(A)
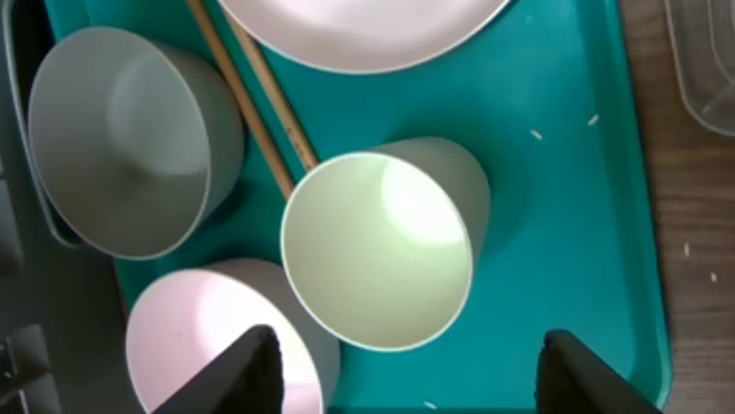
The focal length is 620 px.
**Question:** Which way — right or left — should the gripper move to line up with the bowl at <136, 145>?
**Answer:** left

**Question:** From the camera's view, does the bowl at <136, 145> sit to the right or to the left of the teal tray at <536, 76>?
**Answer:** left

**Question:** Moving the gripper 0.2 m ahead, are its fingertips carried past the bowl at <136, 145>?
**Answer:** No

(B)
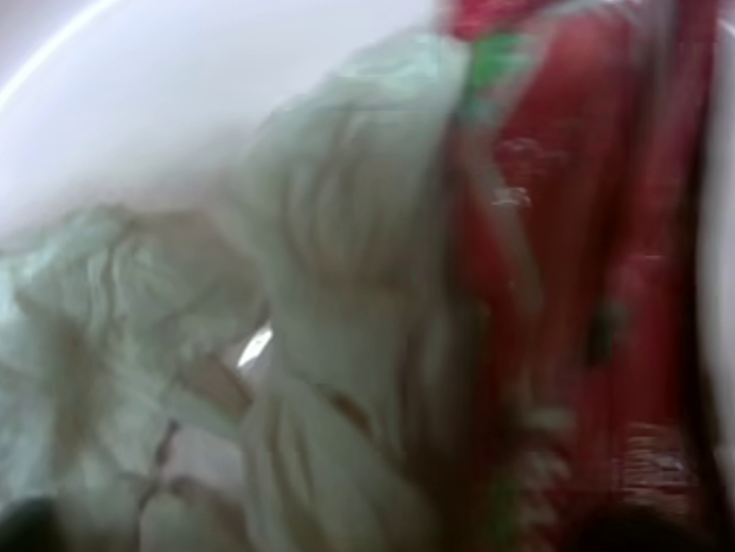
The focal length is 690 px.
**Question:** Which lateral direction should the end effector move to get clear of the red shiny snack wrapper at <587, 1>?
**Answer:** left

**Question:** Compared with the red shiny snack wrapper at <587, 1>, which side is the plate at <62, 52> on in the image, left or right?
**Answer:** left

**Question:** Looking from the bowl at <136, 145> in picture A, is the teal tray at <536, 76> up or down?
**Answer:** up

